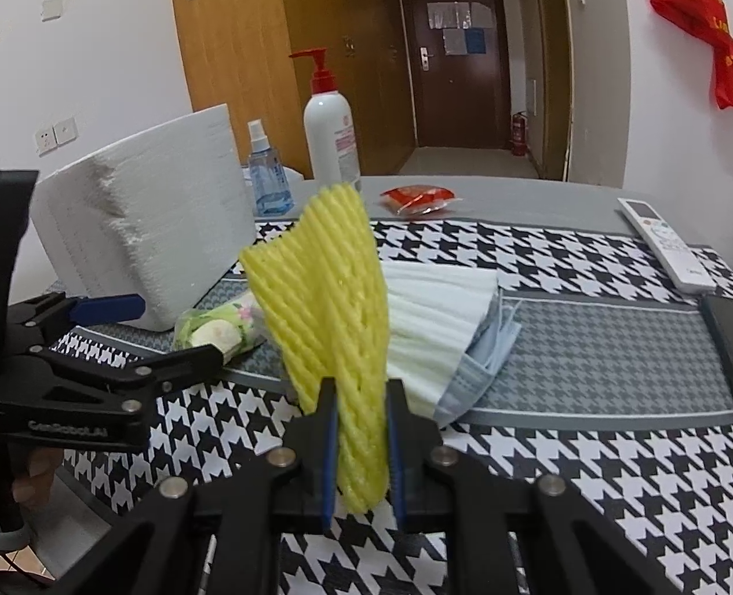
**Question:** depth from camera for the point at <183, 450>
Report lengths in millimetres.
**Answer:** I'd estimate 175 mm.

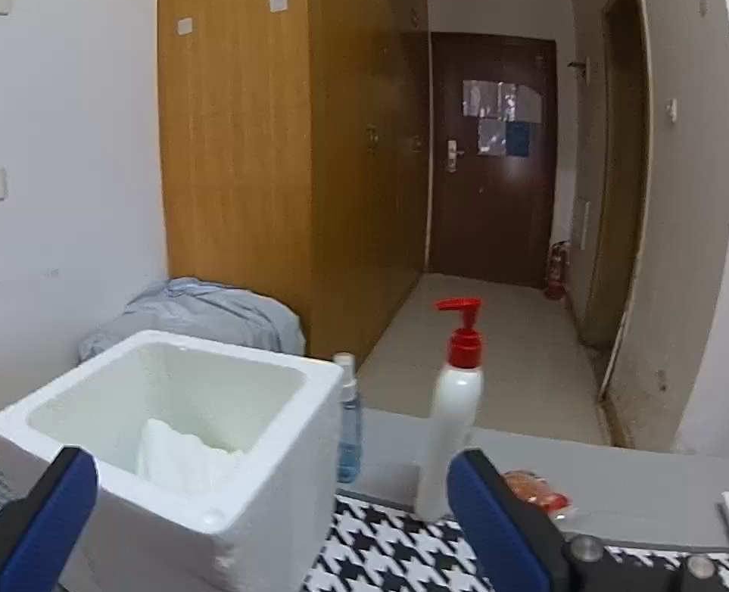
**Question:** depth from camera for the point at <626, 203>
Report lengths in millimetres.
**Answer:** I'd estimate 2343 mm.

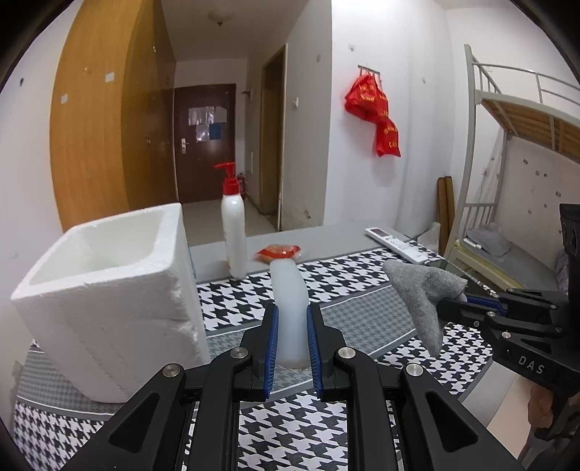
**Question:** depth from camera for the point at <241, 378>
Report lengths in millimetres.
**Answer:** I'd estimate 70 mm.

